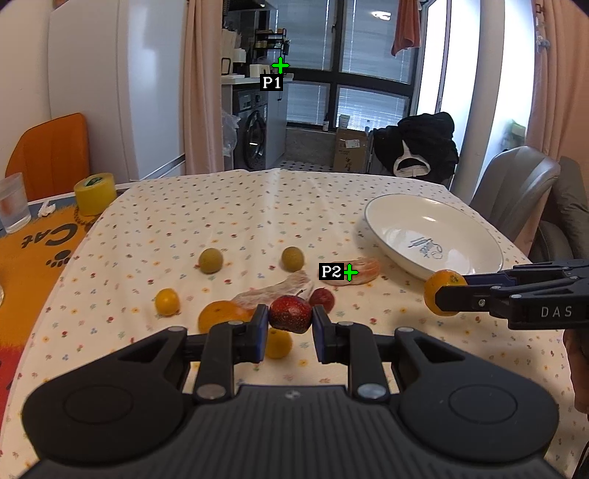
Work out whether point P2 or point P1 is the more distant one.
point P1
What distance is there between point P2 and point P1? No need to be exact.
2738 millimetres
